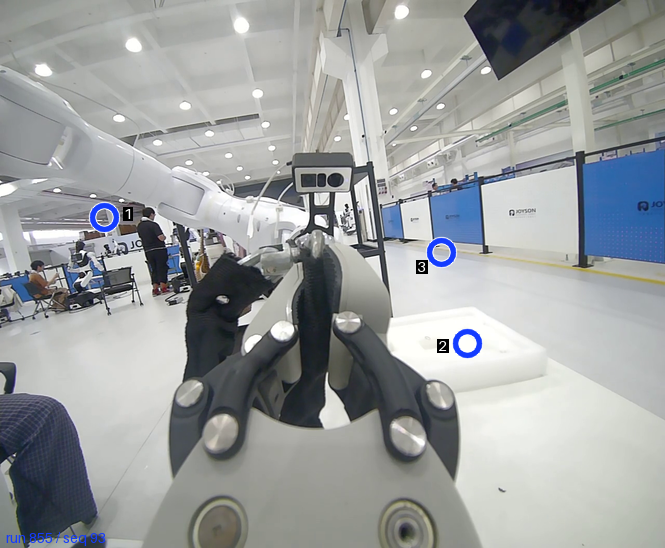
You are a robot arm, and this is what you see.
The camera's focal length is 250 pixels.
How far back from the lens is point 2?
0.45 metres
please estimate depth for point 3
4.26 metres
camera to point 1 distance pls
5.70 metres
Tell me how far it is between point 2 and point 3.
4.24 metres
